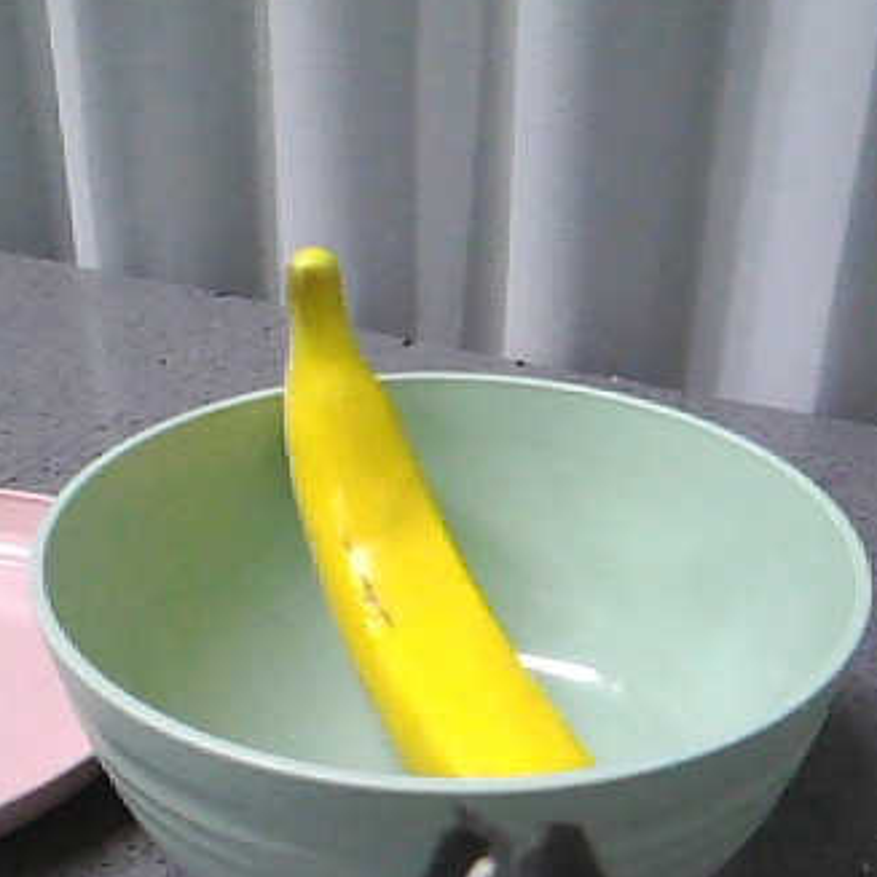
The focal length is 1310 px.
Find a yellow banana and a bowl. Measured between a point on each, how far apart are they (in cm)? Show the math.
Yellow banana: at (459, 704), depth ≈ 31.8 cm
Bowl: at (674, 577), depth ≈ 38.8 cm
Difference in the image plane ≈ 6.7 cm
Depth difference = 38.8 - 31.8 = 7.0 cm
Total distance = √(difference in the image plane² + depth difference²) = √(6.7² + 7.0²) = 9.7 cm
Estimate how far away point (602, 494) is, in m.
0.399
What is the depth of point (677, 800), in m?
0.250
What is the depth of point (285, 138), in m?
0.695
